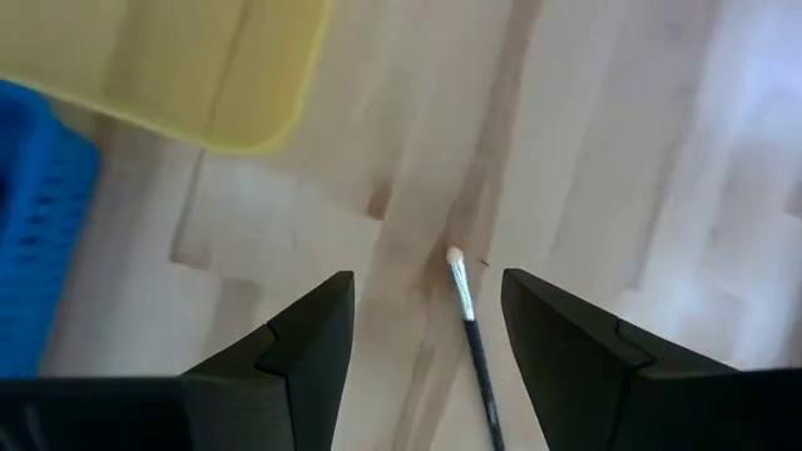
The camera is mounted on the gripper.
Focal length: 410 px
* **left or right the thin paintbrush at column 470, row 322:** right
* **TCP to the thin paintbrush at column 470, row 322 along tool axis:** 7.8 centimeters
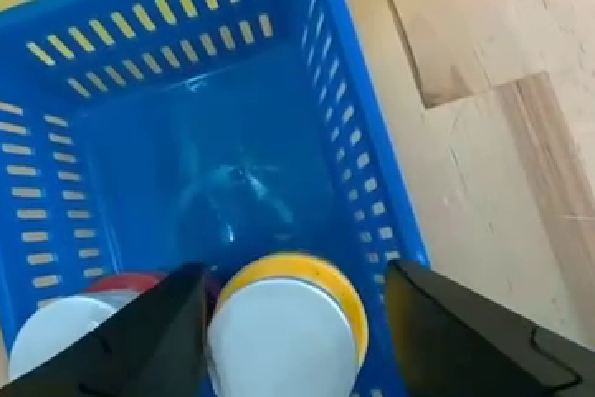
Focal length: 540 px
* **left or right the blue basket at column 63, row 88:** left
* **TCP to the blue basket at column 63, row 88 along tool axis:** 9.5 centimeters
